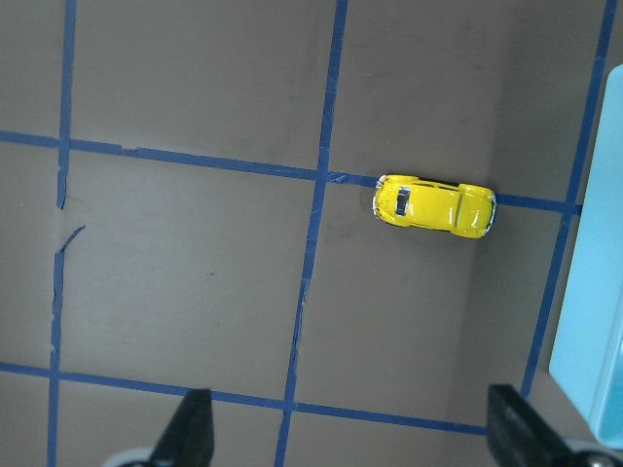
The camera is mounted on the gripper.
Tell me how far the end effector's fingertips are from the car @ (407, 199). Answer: Looks like 0.272 meters.
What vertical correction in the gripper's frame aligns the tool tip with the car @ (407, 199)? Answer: You'd move 0.060 meters up.
